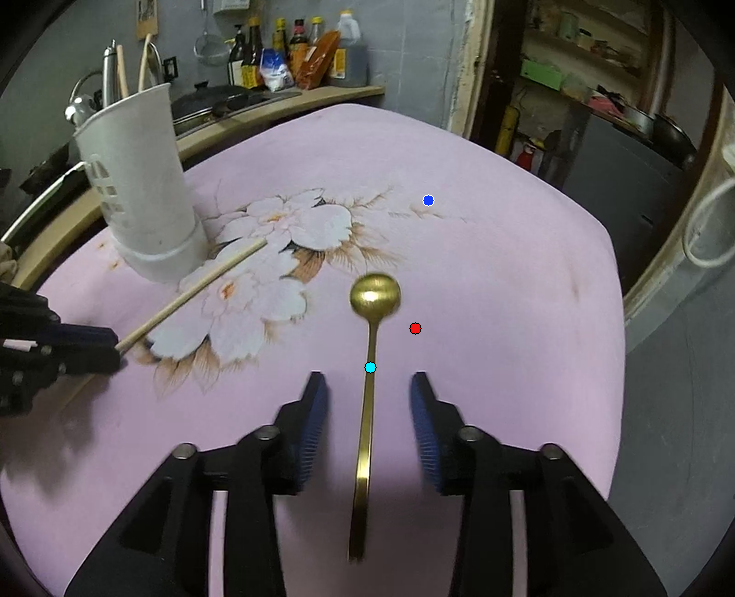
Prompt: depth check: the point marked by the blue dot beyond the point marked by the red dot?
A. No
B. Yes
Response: B

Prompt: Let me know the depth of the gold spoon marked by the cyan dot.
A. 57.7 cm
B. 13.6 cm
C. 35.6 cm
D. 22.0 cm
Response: B

